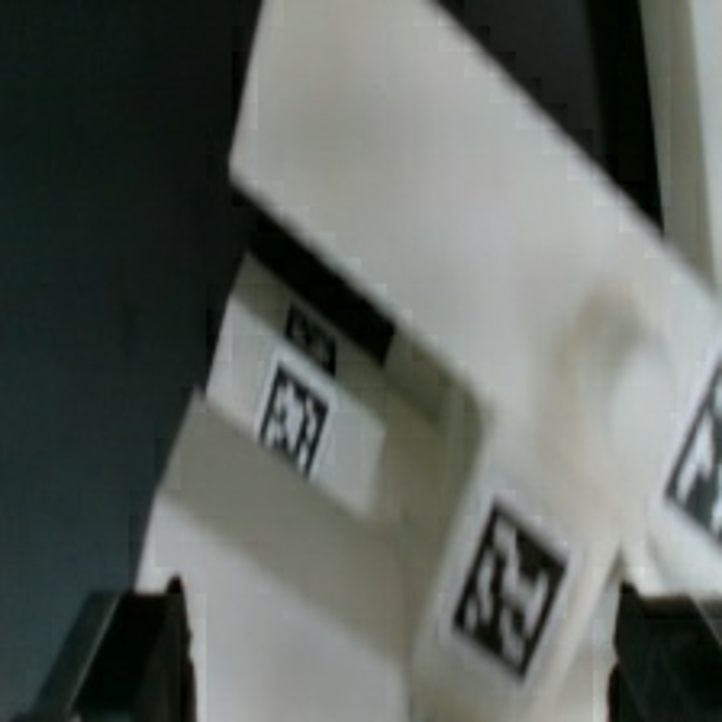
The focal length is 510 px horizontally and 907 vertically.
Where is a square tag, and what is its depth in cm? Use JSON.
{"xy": [510, 591], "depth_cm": 11.3}
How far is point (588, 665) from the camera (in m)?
0.120
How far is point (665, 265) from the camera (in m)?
0.099
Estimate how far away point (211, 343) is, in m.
0.205
